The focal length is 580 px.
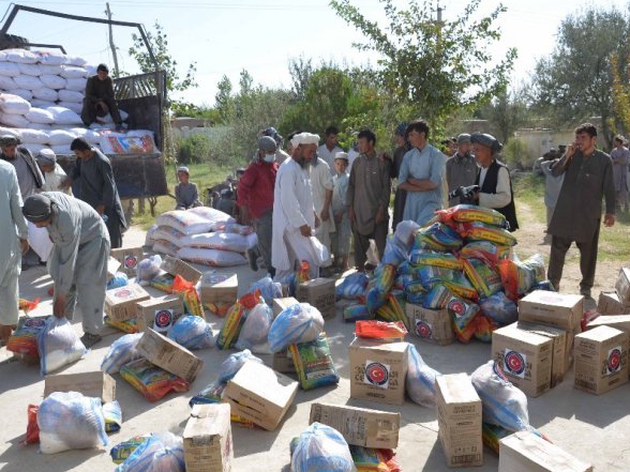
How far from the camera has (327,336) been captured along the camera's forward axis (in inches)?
200

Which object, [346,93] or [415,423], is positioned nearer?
[415,423]

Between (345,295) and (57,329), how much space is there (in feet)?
8.61

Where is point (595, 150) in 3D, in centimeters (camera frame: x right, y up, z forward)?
(263, 80, 542)

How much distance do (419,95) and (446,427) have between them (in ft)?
19.8

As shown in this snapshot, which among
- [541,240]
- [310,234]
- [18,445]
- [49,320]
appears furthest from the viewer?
[541,240]

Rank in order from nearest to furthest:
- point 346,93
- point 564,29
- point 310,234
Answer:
1. point 310,234
2. point 346,93
3. point 564,29

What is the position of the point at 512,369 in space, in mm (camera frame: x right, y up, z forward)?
(1306, -885, 3807)

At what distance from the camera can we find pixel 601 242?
28.1ft

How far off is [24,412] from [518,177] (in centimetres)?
1870

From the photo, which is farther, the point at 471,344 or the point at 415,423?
the point at 471,344

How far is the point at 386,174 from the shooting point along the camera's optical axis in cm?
642

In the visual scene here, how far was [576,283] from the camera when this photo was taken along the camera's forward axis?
248 inches

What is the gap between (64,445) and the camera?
10.5 feet

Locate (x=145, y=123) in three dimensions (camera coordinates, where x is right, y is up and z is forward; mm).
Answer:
(-2849, 1888, 9745)

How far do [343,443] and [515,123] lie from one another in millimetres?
25113

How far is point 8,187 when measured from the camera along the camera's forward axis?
460 centimetres

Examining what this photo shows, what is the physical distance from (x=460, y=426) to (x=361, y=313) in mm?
2402

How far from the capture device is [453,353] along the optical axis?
177 inches

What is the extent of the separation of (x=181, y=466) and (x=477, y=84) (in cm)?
688

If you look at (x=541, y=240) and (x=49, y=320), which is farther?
(x=541, y=240)

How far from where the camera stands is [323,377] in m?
3.91

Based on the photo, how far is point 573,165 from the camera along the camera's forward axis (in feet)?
18.0
